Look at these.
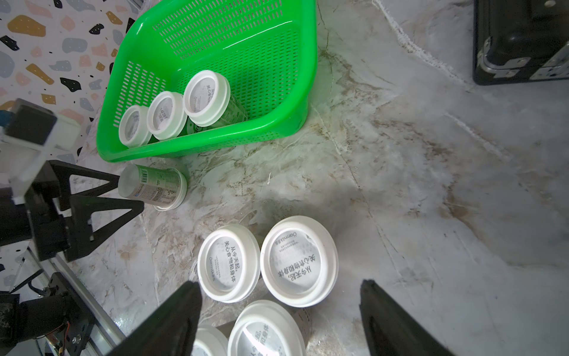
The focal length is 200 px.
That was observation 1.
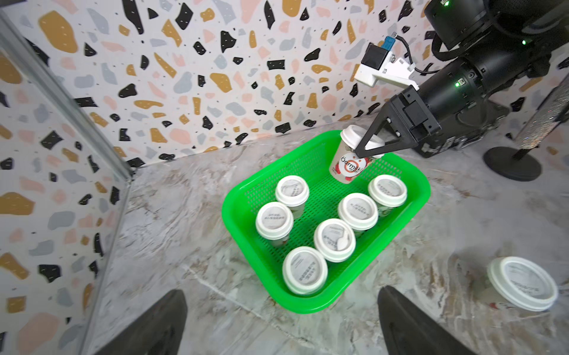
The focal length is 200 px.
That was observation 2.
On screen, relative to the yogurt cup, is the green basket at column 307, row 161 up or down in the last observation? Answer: up
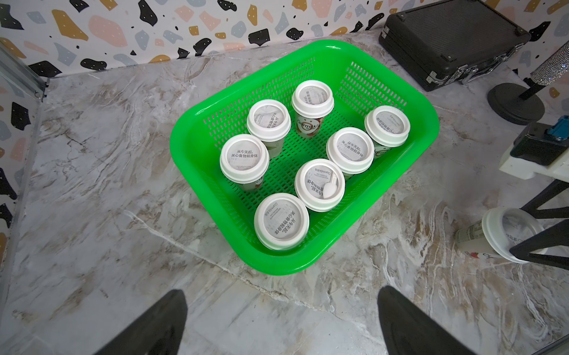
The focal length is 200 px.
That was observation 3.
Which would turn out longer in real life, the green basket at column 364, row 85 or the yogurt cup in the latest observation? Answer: the green basket
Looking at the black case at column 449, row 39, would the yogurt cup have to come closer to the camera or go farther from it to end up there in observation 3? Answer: farther
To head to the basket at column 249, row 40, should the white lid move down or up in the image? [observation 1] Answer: up
